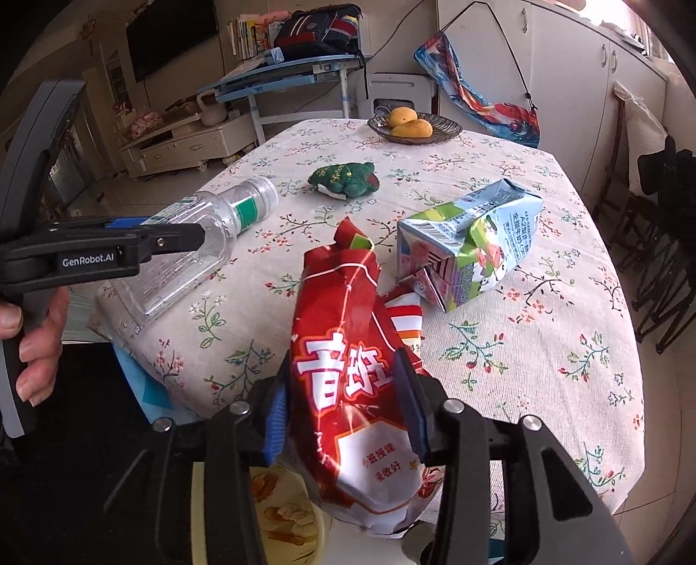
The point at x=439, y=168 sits 280 millimetres from the camera.
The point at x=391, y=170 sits 282 millimetres from the camera.
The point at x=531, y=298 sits 149 millimetres from the camera.
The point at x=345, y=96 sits 1043 millimetres from the camera.
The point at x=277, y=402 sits 79 millimetres from the camera.
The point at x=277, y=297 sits 172 millimetres from the camera.
